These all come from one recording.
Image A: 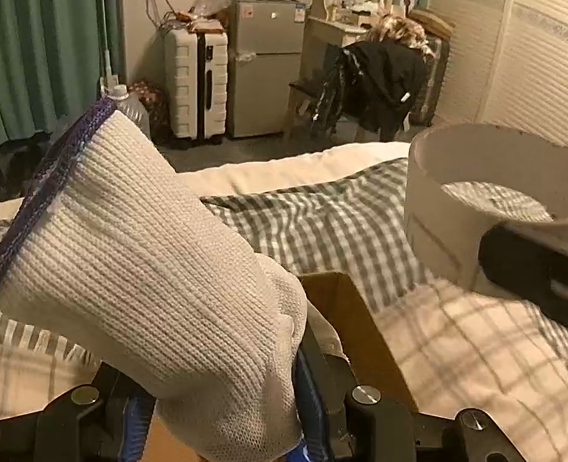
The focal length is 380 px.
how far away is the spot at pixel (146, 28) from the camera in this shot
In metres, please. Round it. 1.8 meters
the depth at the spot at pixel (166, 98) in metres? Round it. 1.9 meters
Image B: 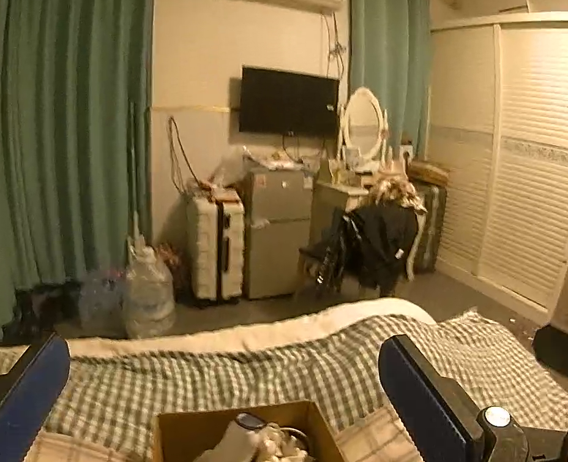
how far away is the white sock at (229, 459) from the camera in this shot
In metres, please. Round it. 0.4 meters
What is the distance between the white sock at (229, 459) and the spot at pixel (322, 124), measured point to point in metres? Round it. 2.4 meters
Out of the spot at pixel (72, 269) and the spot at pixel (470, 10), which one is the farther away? the spot at pixel (470, 10)
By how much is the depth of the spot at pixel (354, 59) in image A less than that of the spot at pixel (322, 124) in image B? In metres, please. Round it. 1.2 meters
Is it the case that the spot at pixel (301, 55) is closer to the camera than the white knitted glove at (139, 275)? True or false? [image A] false
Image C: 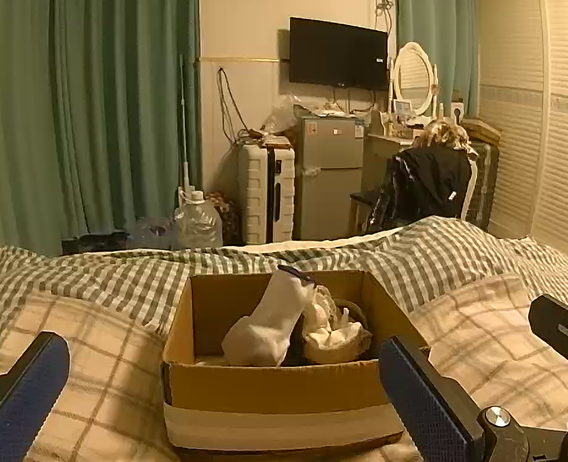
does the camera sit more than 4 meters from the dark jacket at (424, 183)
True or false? false
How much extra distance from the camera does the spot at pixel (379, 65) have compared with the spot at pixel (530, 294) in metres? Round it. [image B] 0.4 meters
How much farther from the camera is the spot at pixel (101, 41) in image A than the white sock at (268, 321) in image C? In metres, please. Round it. 1.4 meters
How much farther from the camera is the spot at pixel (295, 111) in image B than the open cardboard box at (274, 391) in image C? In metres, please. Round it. 2.2 meters
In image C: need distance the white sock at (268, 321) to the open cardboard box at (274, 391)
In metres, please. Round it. 0.1 meters
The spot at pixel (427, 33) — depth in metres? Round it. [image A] 2.3 meters
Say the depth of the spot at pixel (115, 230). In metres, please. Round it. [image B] 2.3 meters
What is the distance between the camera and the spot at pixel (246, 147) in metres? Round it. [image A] 2.1 meters
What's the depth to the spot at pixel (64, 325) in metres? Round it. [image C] 0.3 meters
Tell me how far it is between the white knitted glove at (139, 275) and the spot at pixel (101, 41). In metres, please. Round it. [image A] 2.3 meters
